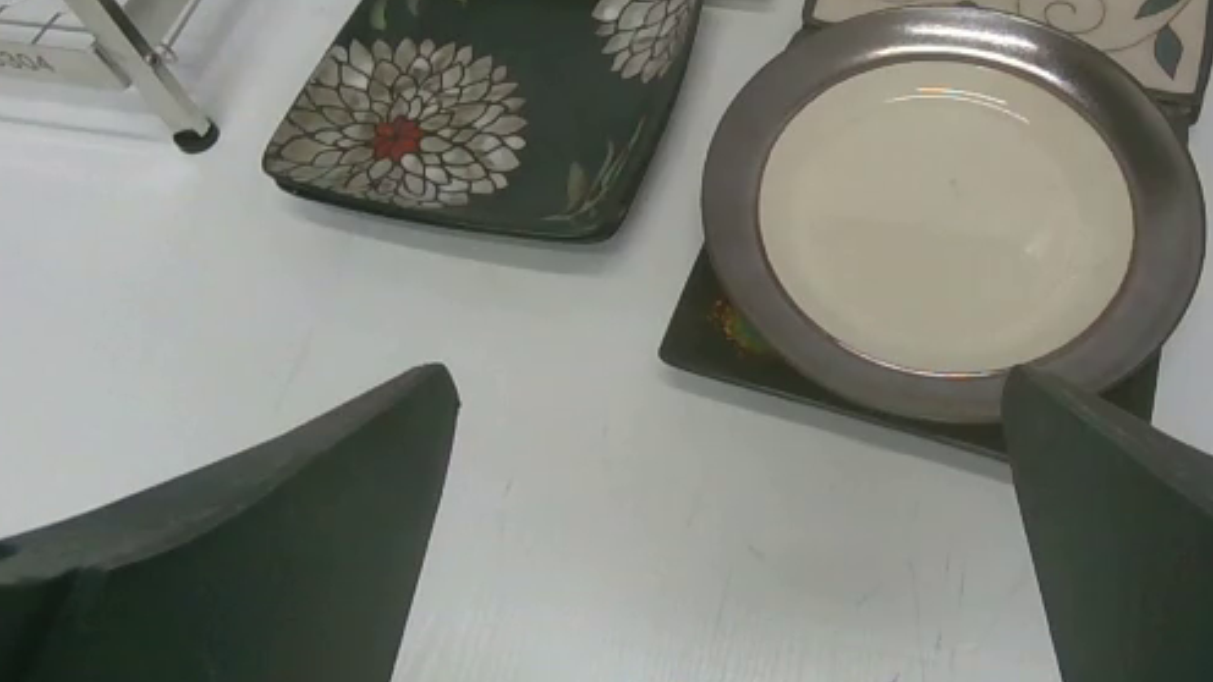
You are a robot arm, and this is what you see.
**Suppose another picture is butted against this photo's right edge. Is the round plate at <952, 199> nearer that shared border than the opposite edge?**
Yes.

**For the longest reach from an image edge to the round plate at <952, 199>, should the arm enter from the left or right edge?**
Left.

